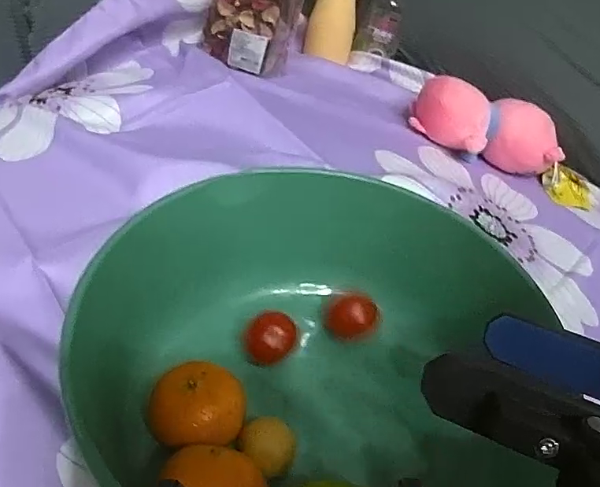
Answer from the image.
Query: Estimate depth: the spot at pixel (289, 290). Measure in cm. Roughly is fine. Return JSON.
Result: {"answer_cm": 27}
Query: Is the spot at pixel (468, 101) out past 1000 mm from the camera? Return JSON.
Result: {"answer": false}
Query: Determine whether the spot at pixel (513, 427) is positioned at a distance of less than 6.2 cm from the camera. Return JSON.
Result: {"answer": false}
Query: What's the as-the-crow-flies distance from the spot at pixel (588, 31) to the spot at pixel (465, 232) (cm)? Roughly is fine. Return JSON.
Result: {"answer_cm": 57}
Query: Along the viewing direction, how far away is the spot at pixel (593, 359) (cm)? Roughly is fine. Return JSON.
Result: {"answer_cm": 14}
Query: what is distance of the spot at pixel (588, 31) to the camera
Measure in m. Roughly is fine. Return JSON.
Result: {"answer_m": 0.57}
